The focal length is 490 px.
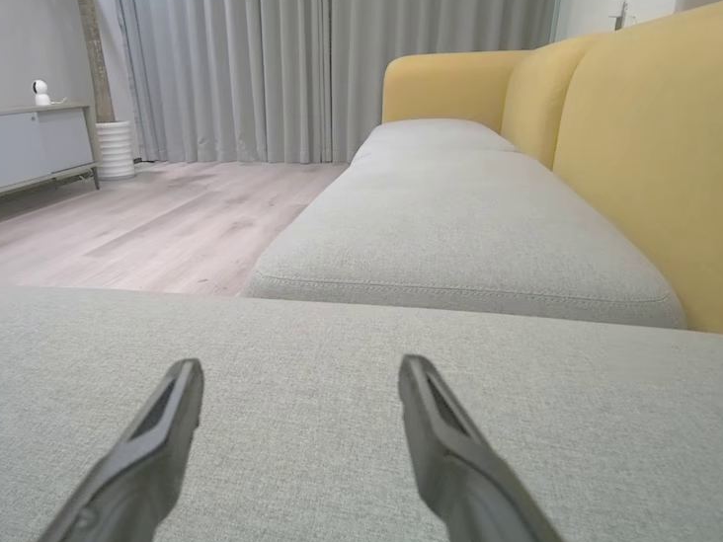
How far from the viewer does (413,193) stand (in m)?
0.93

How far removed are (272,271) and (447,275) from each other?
0.23 m

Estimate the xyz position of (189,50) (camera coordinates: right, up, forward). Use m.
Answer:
(-1.296, 1.649, 3.720)

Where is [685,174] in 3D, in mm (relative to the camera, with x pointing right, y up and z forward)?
(437, 128, 738)

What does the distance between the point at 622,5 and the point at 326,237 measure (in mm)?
1977

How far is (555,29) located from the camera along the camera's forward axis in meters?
3.27

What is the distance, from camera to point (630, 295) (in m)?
0.60

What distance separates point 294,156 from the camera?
12.665 ft

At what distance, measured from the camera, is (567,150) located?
1.42 meters

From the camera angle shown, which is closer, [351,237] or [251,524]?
[251,524]

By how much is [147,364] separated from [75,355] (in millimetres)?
63

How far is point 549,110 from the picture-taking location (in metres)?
1.62

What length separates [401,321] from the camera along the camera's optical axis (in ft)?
1.39

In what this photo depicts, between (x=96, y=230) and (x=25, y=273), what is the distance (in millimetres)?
547

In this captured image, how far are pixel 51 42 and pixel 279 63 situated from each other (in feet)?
4.92

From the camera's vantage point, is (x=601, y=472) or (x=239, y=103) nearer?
(x=601, y=472)

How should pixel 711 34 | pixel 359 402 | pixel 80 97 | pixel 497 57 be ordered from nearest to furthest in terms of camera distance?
1. pixel 359 402
2. pixel 711 34
3. pixel 497 57
4. pixel 80 97

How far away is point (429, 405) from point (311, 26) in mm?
3900

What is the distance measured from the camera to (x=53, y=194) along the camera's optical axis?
2812mm

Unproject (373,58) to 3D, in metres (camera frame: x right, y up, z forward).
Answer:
(0.068, 1.448, 3.591)

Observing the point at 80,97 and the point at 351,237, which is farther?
the point at 80,97

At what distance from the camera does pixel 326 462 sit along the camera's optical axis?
0.795ft

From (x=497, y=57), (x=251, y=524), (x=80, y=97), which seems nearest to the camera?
(x=251, y=524)
